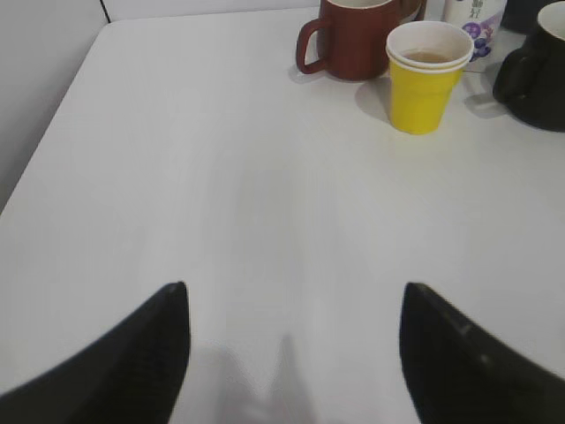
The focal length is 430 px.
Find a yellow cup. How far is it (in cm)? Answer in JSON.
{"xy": [422, 86], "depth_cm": 37.1}
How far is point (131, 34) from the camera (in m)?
0.590
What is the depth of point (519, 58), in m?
0.373
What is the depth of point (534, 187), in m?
0.362
